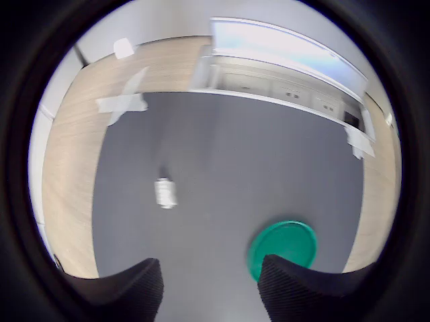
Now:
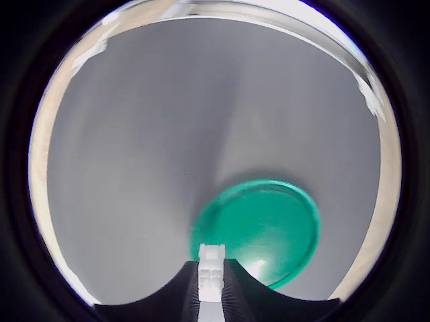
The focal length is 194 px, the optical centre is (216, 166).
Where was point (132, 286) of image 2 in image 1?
[191, 298]
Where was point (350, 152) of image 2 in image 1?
[336, 195]
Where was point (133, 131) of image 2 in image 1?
[202, 196]
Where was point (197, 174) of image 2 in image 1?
[247, 221]
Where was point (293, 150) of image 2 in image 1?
[299, 202]
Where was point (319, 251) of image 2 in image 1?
[317, 257]
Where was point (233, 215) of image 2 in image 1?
[267, 241]
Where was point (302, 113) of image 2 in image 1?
[304, 178]
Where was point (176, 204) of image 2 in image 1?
[235, 239]
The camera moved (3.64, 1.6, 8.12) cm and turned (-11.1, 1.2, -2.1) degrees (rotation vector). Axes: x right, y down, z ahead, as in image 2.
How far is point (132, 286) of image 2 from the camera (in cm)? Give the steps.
Same point in image 1: (191, 298)
Lens distortion: too large to triangulate
Depth by eye: about 10.9 cm
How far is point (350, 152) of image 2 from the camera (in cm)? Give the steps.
Same point in image 1: (336, 195)
Lens distortion: too large to triangulate
Depth by eye: about 11.0 cm
